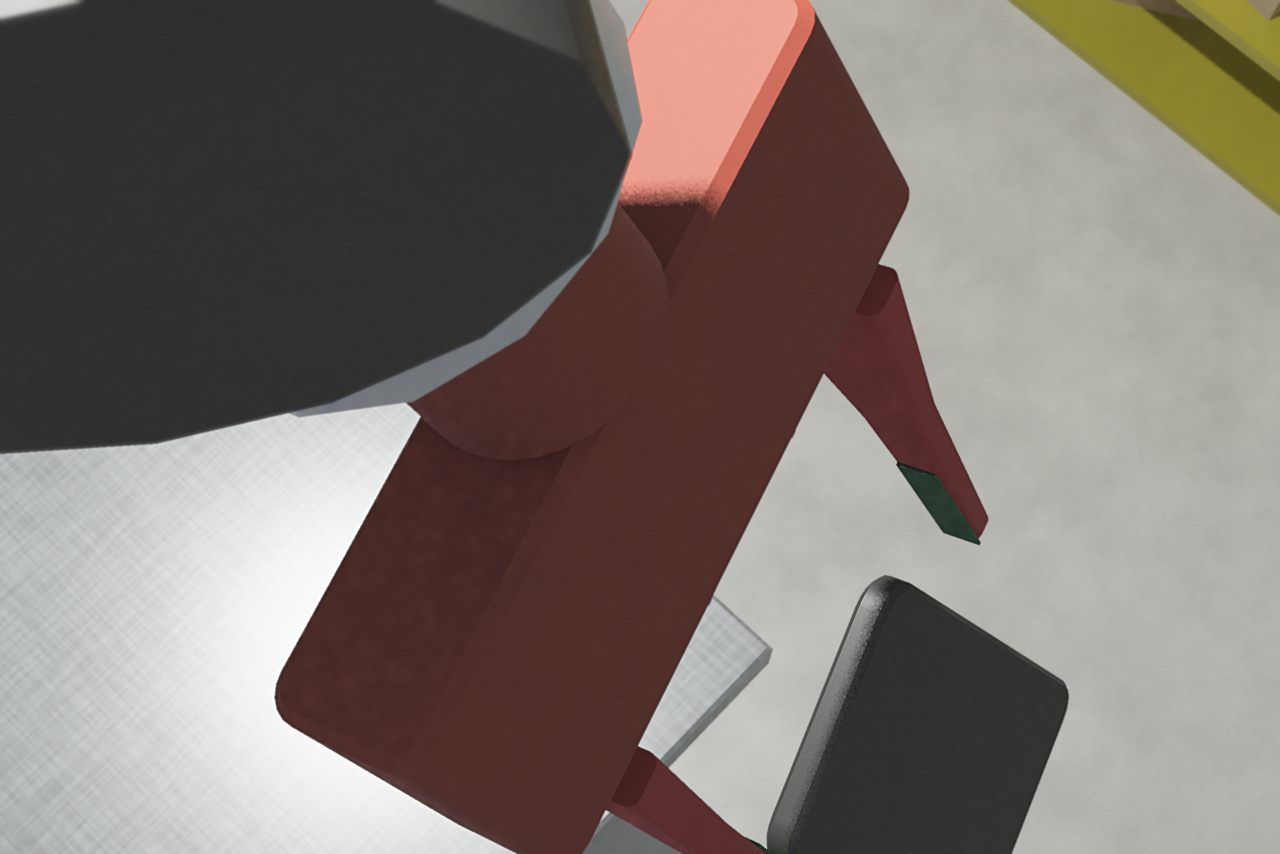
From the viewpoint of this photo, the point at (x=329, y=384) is 25.0 cm away.
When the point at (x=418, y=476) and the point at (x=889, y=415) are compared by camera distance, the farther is the point at (x=889, y=415).
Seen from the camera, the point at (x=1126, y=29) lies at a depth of 169.4 cm.
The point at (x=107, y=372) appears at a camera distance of 23.1 cm.
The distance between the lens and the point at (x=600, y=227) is 22.8 cm.
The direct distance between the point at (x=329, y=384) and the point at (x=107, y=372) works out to 2.9 cm.
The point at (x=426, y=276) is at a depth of 22.9 cm.
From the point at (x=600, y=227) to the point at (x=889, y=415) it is 21.2 cm.
